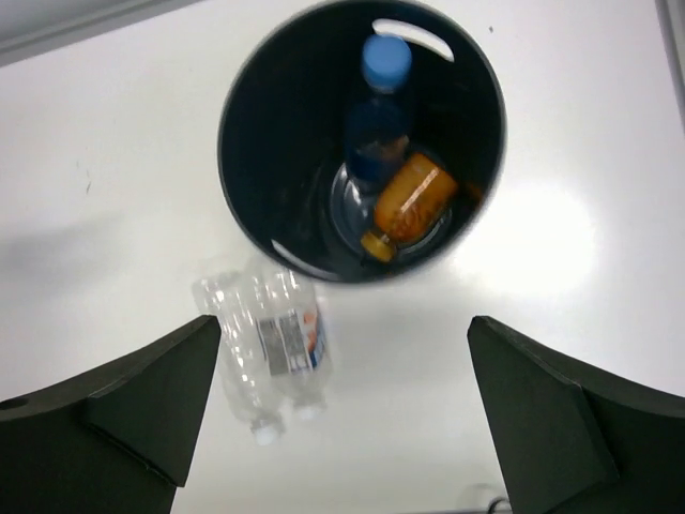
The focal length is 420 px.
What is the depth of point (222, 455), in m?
0.544
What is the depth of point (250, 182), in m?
0.325
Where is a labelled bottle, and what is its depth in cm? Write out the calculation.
Pixel: (222, 295)
Opposite edges: (217, 276), (269, 443)
Size in pixels = √((269 - 217)² + (443 - 276)²) = 175 px
Real size ≈ 22.4 cm
Depth = focal length × real size / size in pixels = 420 × 22.4 / 175 = 53.8 cm
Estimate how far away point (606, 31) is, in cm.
46.7
